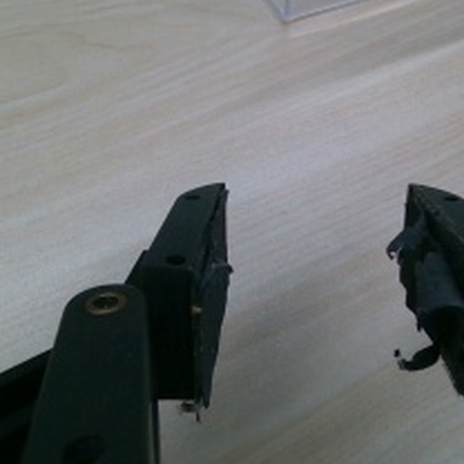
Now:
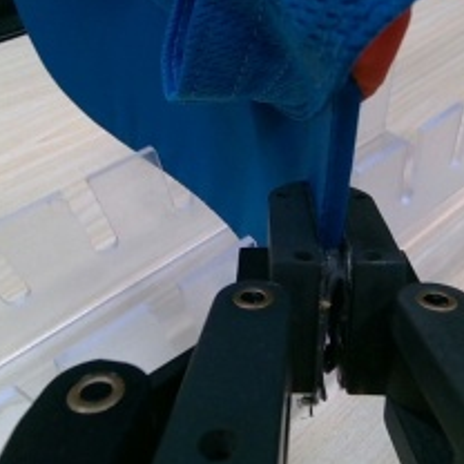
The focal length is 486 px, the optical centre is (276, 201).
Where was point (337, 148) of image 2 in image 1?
moved
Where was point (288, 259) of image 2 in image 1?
on the gripper
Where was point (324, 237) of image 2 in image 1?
on the gripper
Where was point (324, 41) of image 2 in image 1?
moved
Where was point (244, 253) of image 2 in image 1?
on the gripper
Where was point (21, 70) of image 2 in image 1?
out of view
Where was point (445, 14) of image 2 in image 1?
out of view
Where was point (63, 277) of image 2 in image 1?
out of view
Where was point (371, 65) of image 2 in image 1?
out of view
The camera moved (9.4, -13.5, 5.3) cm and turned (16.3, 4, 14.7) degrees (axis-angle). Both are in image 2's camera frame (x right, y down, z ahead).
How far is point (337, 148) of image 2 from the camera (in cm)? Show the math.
Same point in image 1: it moved, so can't triangulate
Depth ≈ 8.6 cm
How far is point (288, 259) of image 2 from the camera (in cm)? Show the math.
Same point in image 1: it moves with the camera, so can't triangulate
Depth ≈ 8.1 cm
